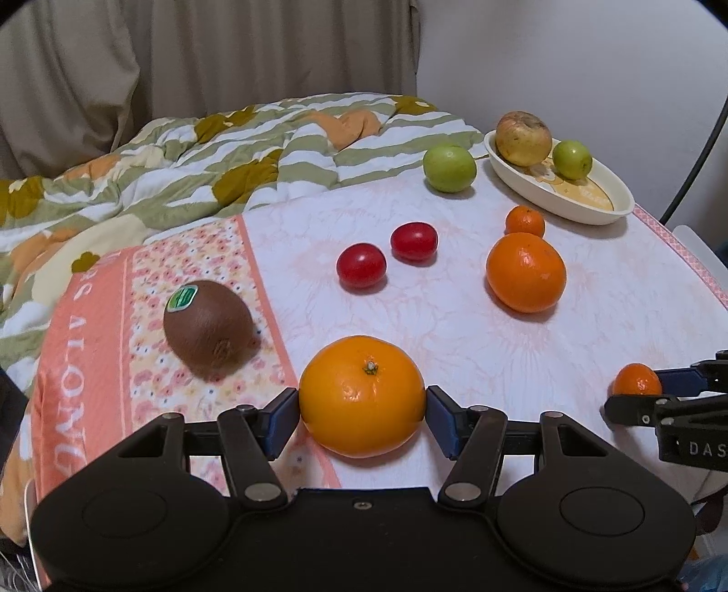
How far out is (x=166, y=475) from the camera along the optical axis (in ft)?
0.198

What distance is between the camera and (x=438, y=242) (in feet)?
0.884

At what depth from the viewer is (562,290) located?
20.7cm

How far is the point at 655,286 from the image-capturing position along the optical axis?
25.0cm

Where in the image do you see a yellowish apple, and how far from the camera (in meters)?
(523,136), 0.316 meters

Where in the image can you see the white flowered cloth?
(455,328)

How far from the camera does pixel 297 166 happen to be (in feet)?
1.997

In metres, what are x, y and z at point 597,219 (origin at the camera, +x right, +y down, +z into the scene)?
(0.234, -0.099, 0.272)

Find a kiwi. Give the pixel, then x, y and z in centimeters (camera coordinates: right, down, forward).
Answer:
(207, 329), at (-8.5, 0.6, 17.1)

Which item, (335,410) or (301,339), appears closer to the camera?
(335,410)

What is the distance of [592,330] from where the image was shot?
21.6 cm

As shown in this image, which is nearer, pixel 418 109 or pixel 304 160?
pixel 304 160

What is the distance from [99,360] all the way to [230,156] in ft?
2.367

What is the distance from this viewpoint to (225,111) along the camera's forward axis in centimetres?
110.0

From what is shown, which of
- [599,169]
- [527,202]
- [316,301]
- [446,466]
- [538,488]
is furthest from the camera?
[599,169]

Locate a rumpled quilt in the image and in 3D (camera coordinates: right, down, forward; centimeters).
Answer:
(204, 173), at (-36.4, -33.2, 66.6)

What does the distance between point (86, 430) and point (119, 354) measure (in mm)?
60

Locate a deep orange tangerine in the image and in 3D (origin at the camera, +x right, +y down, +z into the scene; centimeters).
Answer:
(525, 273), at (10.3, -2.9, 19.9)

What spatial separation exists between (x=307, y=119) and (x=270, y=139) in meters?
0.116

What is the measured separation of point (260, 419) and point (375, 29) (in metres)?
1.563

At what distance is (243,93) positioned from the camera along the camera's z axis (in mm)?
1072

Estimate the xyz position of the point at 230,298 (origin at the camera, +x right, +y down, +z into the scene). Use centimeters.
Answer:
(-7.8, -1.2, 18.6)

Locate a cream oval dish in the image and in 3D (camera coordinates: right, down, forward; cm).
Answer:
(591, 213), at (22.2, -10.2, 26.7)
